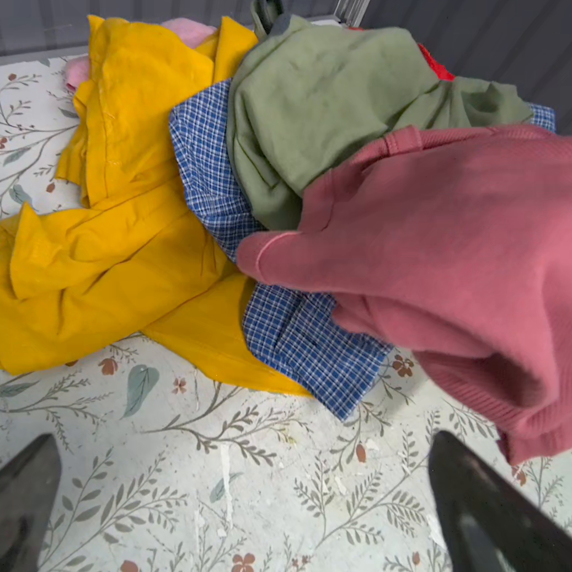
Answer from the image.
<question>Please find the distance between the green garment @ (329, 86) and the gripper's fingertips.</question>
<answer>249 mm.</answer>
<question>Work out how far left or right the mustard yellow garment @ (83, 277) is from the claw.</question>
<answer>110 mm left.</answer>
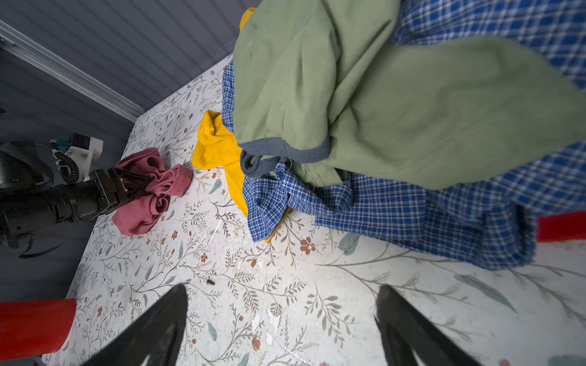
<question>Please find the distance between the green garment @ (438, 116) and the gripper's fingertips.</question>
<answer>120 mm.</answer>
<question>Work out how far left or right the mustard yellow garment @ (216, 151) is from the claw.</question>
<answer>118 mm left.</answer>
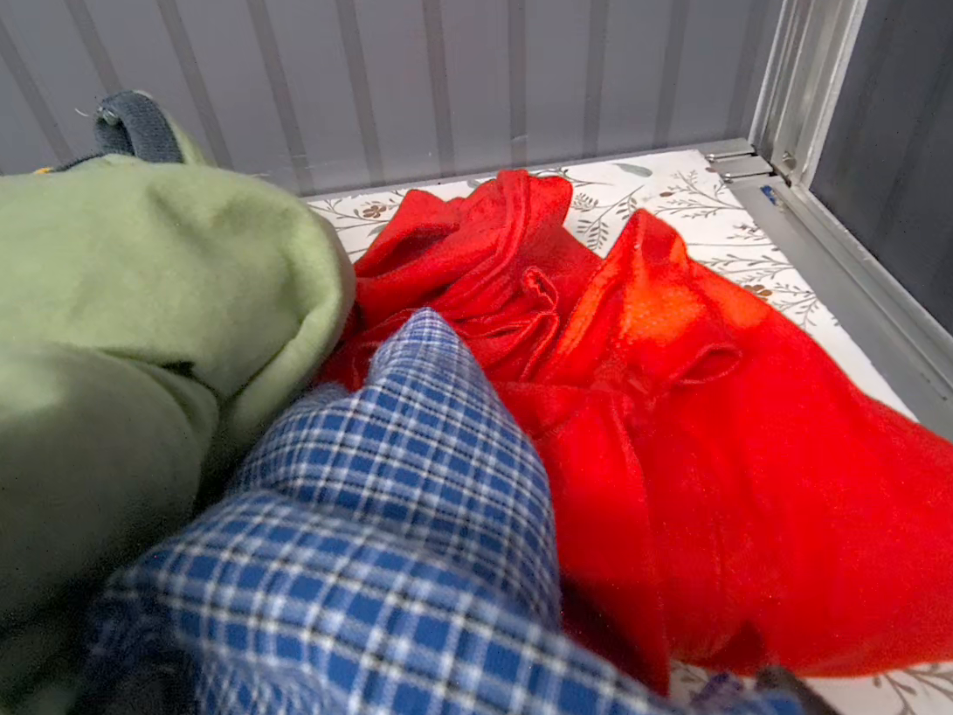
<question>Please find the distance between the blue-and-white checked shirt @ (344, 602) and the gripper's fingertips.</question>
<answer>34 mm.</answer>
